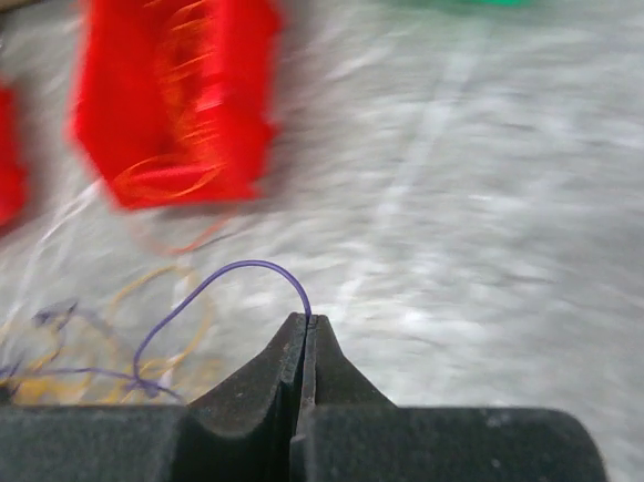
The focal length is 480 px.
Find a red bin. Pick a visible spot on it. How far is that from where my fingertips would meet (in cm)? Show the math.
Where the fingertips would meet: at (307, 324), depth ≈ 14.9 cm
Red bin: at (171, 132), depth ≈ 38.3 cm
Forward = object depth - fingertip depth = 38.3 - 14.9 = 23.4 cm
Right of the fingertips ≈ -11.8 cm
Down from the fingertips ≈ -12.3 cm
Straight-line distance = √(forward² + right² + down²) = √(23.4² + (-11.8)² + (-12.3)²) = 28.9 cm
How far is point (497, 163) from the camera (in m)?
0.288
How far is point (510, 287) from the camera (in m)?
0.273
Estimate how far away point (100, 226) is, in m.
0.406
